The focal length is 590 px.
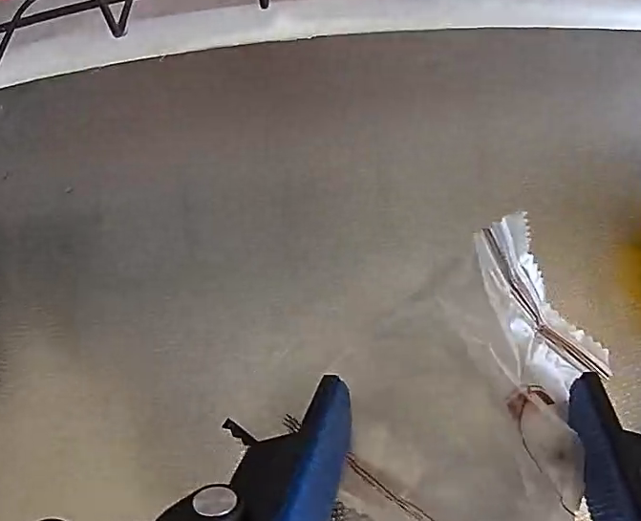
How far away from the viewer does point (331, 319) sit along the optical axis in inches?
5.49

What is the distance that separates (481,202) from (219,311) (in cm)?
7.4

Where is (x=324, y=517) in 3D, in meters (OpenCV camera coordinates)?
(-0.001, 0.043, 0.092)

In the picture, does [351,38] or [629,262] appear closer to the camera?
[629,262]

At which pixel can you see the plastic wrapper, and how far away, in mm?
[462,468], 115 mm

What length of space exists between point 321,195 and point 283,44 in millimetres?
60

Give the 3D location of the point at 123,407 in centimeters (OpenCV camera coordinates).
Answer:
(-4.8, 3.4, 13.2)

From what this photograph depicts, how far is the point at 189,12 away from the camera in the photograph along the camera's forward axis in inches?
5.47

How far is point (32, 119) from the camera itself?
0.18 m

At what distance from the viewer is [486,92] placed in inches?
6.69

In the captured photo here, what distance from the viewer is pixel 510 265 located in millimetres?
134

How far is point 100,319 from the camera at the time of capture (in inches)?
5.62

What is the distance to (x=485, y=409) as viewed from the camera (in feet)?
0.39

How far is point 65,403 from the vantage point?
134 mm

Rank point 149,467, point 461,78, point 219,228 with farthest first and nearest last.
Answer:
point 461,78 > point 219,228 > point 149,467

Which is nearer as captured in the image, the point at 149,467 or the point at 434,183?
the point at 149,467

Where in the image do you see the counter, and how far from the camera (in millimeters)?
(99, 239), 154 millimeters

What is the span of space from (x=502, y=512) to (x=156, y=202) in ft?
0.38

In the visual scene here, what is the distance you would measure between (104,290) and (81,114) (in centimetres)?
6.4
